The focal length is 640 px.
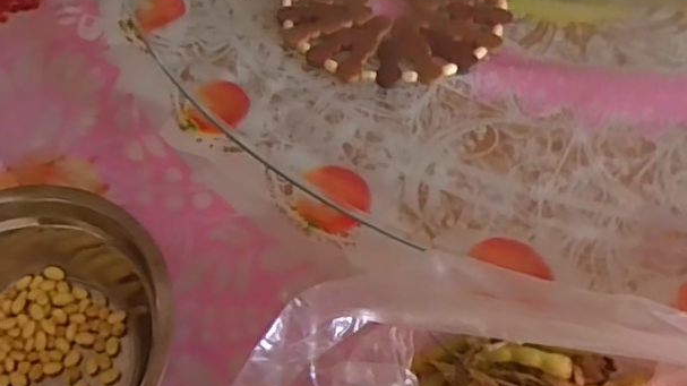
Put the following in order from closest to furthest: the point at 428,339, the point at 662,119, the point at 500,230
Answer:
the point at 428,339 < the point at 500,230 < the point at 662,119

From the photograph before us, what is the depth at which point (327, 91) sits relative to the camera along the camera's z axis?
1.404 ft

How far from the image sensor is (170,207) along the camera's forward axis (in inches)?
15.14

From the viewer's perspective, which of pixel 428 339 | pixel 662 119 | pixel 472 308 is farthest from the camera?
pixel 662 119

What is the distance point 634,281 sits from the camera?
34.0 cm

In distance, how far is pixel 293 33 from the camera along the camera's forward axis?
449 millimetres

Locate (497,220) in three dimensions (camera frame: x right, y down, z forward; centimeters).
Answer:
(8.6, 1.6, 36.8)

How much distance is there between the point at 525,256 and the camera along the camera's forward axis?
0.356 meters

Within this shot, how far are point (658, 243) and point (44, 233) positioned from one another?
0.334 meters

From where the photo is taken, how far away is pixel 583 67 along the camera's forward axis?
0.425 meters

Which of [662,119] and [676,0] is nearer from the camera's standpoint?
[662,119]

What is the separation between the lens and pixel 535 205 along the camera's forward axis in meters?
0.373

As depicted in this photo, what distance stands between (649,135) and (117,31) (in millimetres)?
368

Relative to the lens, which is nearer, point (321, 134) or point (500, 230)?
point (500, 230)

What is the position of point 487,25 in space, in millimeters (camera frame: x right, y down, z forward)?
(97, -114, 451)

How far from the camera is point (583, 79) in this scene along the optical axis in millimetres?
420

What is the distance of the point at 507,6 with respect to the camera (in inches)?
18.09

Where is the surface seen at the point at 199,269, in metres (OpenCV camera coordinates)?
(-0.083, 0.044, 0.361)

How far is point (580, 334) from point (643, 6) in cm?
30.0

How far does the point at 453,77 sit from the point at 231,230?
17.4cm

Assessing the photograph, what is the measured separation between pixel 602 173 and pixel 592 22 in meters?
0.123

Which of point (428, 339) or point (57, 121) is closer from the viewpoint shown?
point (428, 339)

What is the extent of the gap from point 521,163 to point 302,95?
0.145m
